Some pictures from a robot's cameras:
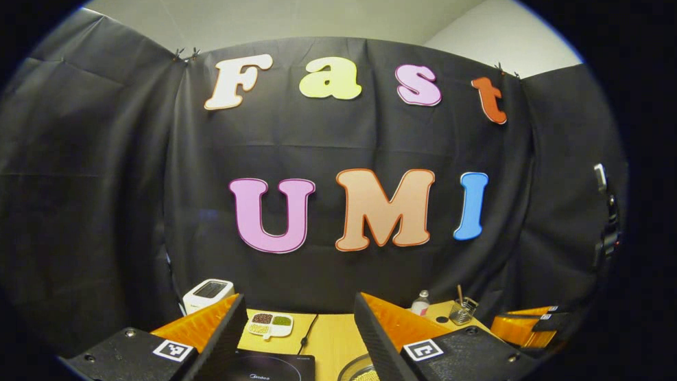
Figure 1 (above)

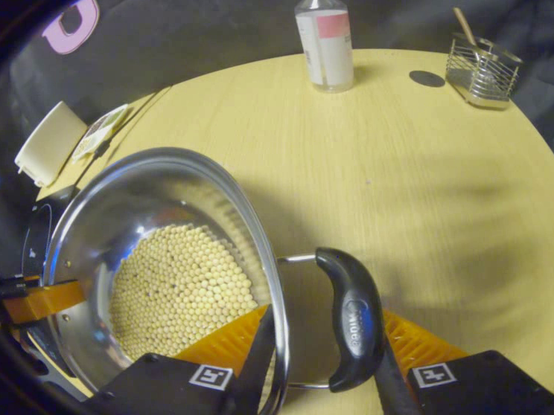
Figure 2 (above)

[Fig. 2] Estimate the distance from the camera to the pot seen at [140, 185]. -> 19.5cm
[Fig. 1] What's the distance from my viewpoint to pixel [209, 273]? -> 70.4cm
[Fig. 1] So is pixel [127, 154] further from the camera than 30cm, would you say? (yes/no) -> yes
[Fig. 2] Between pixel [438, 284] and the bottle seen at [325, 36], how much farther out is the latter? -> 6.0cm
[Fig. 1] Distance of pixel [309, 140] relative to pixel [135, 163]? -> 64.2cm
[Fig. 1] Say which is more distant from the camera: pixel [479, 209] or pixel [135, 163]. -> pixel [479, 209]
